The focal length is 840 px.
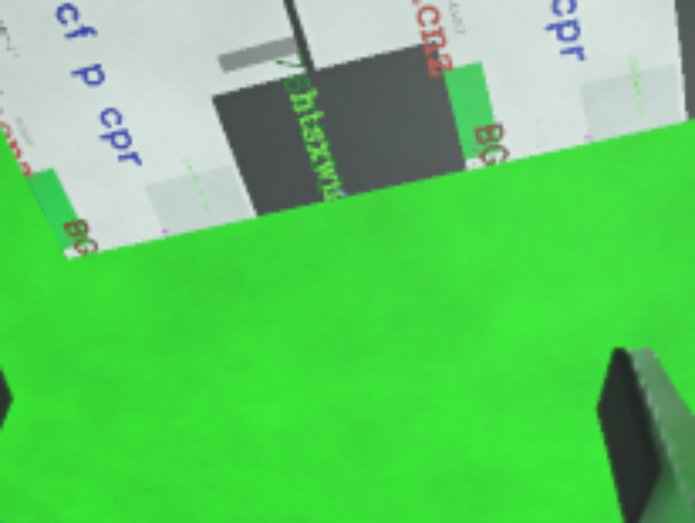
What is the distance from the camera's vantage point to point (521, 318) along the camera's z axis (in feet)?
1.145

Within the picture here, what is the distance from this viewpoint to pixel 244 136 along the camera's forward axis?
11.91 inches

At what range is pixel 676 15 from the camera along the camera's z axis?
268mm

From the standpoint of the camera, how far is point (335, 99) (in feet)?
0.960
